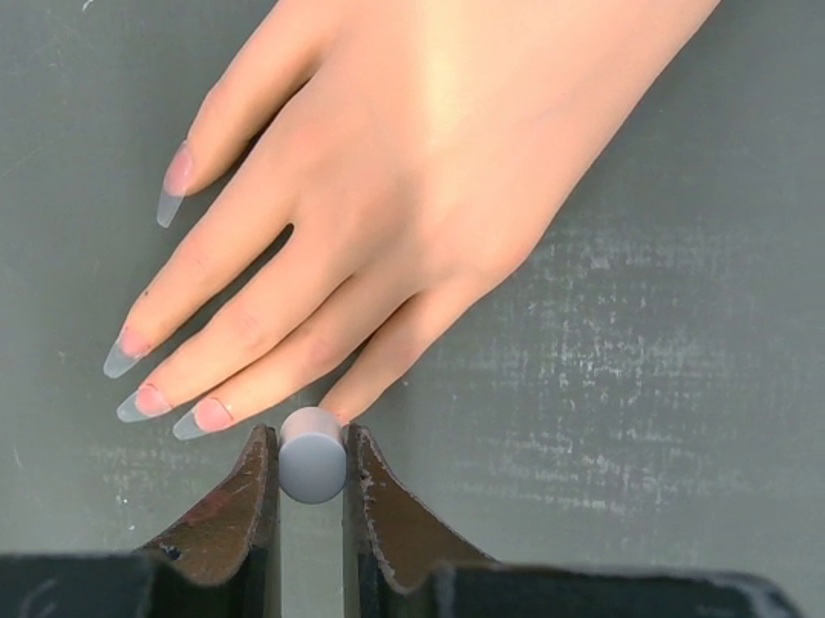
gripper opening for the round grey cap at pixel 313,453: 1.4 centimetres
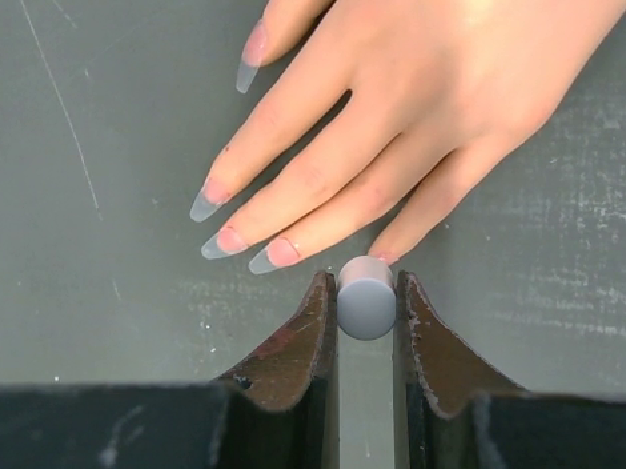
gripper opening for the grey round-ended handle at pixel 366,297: 1.4 centimetres
